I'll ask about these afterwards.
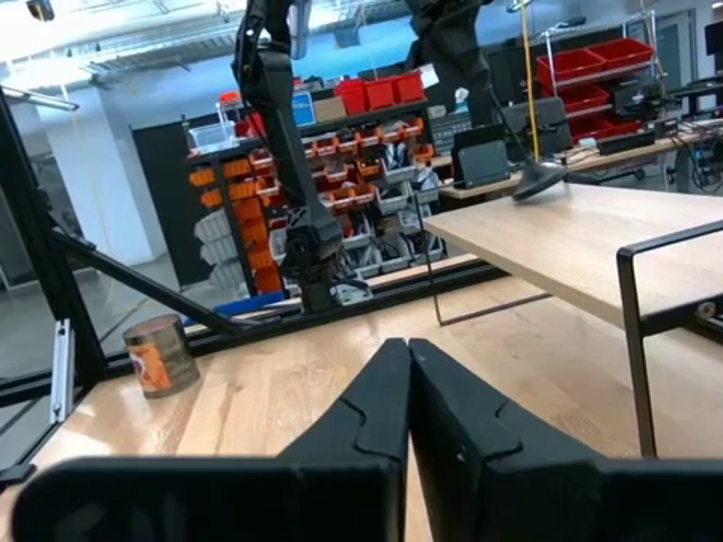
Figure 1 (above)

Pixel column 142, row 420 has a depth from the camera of twenty-three inches.
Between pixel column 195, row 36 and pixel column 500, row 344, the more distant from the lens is pixel column 195, row 36.
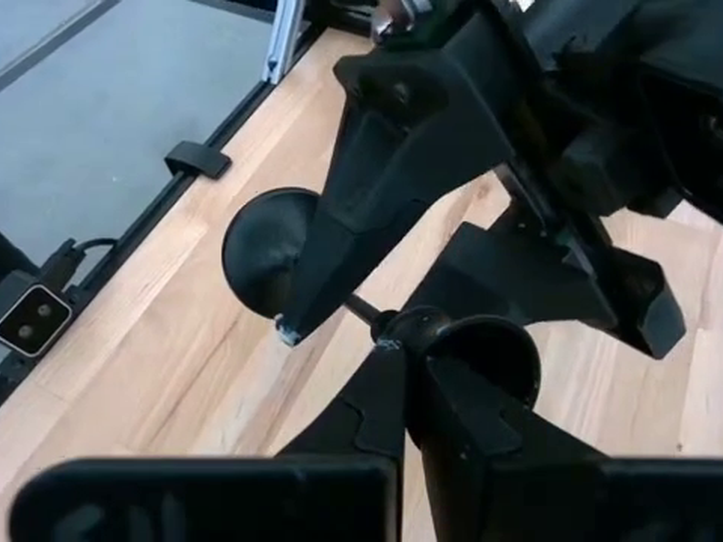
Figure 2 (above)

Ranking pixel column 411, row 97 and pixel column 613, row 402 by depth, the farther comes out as pixel column 613, row 402.
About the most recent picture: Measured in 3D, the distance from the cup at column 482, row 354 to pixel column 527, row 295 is two inches.
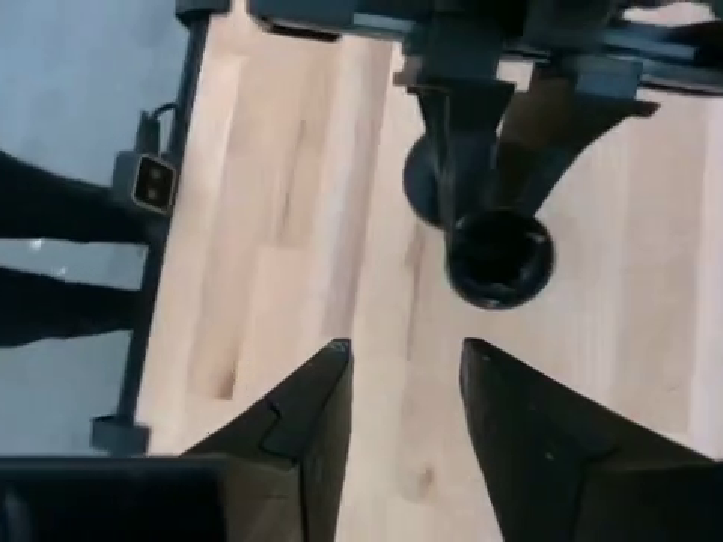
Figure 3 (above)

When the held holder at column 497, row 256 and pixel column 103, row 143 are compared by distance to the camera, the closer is the held holder at column 497, row 256.
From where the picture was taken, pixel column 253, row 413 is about three inches away.
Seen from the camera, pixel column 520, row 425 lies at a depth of three inches.
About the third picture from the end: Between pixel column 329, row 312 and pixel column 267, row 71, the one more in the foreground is pixel column 267, row 71.
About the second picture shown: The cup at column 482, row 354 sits four inches from the camera.
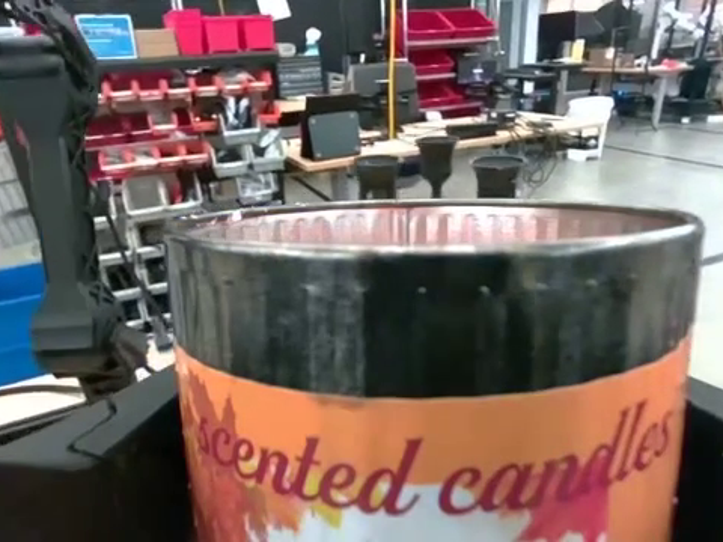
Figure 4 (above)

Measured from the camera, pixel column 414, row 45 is one hundred ninety inches away.
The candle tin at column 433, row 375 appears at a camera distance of two inches.
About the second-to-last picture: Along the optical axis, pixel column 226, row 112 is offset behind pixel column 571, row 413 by fifteen inches.
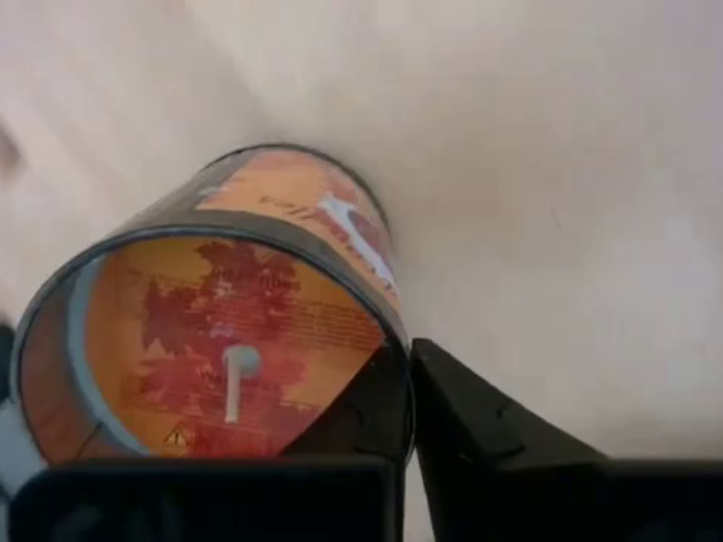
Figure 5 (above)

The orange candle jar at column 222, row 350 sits five inches from the camera.
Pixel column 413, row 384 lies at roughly three inches from the camera.
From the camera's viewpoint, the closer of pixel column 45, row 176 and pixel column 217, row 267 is pixel column 217, row 267.
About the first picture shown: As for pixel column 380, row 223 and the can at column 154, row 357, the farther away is pixel column 380, row 223.
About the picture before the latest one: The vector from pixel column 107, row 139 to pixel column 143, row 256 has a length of twenty inches.
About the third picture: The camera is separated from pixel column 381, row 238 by fifteen inches.
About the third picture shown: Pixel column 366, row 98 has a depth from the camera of sixteen inches.
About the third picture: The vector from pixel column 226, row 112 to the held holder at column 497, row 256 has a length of fourteen inches.
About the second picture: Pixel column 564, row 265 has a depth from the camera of six inches.
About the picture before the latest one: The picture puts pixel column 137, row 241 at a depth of eighty-three inches.
